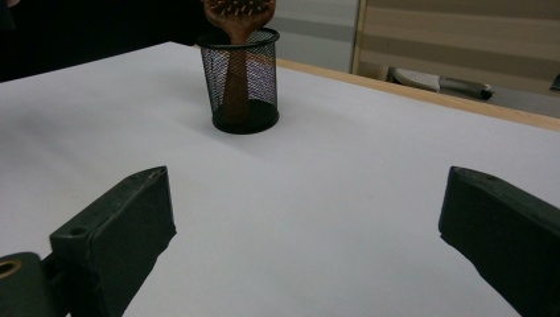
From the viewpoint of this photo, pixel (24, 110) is 385 mm away.
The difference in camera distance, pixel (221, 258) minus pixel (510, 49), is -910 mm.
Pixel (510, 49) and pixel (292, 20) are 994 mm apart.
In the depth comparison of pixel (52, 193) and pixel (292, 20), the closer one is pixel (52, 193).
